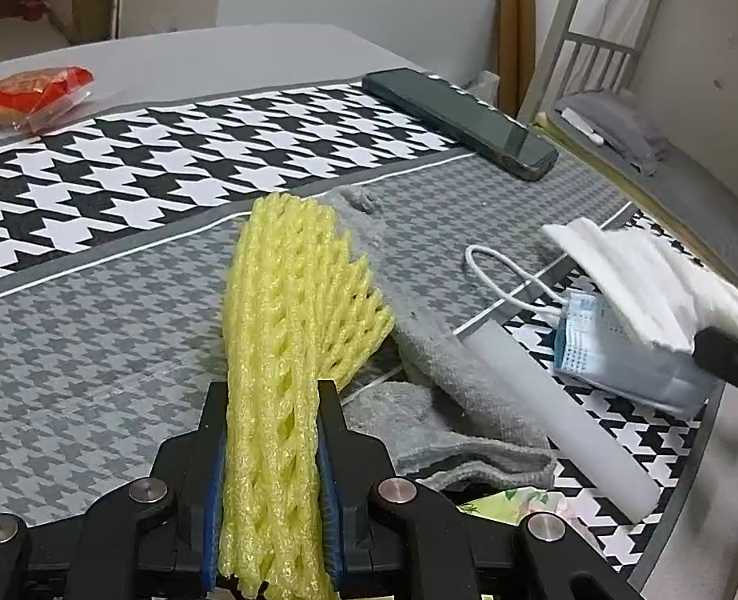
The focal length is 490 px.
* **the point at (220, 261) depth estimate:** 202 millimeters.
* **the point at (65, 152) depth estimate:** 226 millimeters.
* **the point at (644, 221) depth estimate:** 364 millimeters.
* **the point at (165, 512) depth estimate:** 70 millimeters.
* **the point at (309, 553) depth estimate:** 80 millimeters.
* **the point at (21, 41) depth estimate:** 2085 millimeters.
